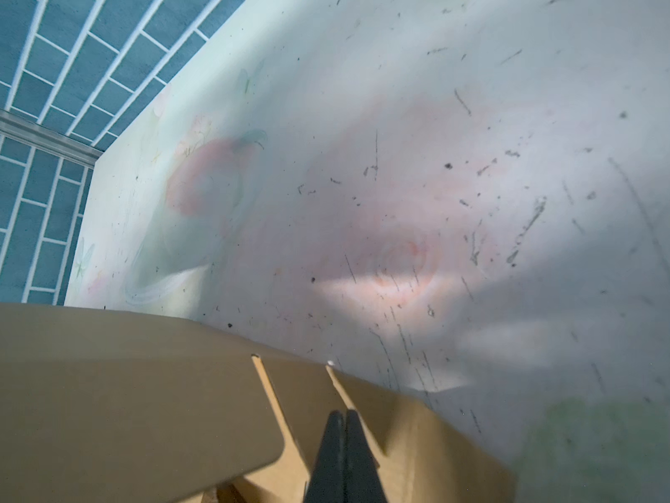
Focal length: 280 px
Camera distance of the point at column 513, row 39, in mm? Estimated at 135 millimetres.
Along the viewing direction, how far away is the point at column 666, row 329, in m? Approximately 0.084 metres.
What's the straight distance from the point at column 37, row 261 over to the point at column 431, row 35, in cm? Looks like 75.9 centimetres.
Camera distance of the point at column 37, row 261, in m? Roughly 0.561 metres.
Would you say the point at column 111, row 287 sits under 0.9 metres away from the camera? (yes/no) Yes.
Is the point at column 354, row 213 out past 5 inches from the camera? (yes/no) Yes.
